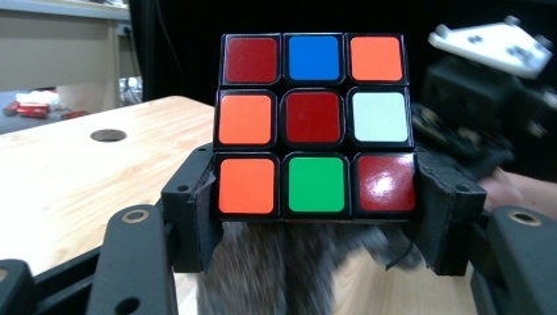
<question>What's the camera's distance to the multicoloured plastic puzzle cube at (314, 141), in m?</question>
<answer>0.090</answer>
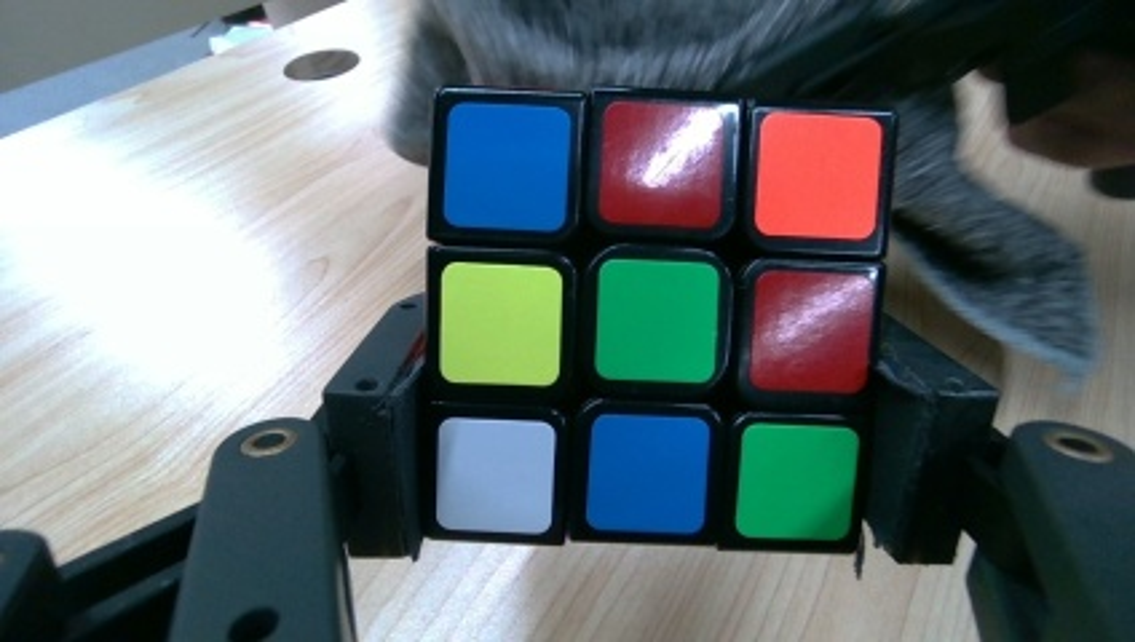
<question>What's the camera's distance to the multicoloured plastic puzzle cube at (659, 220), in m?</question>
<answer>0.079</answer>
